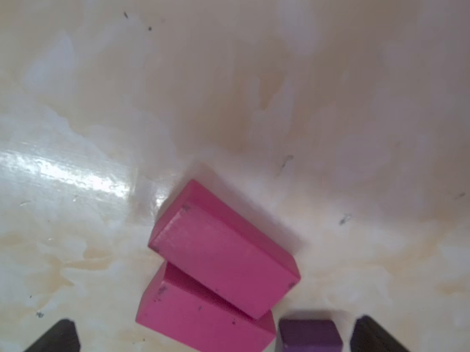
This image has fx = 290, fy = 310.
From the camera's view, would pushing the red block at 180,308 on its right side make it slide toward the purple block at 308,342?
No.

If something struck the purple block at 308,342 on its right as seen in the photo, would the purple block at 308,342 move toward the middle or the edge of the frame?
The middle.

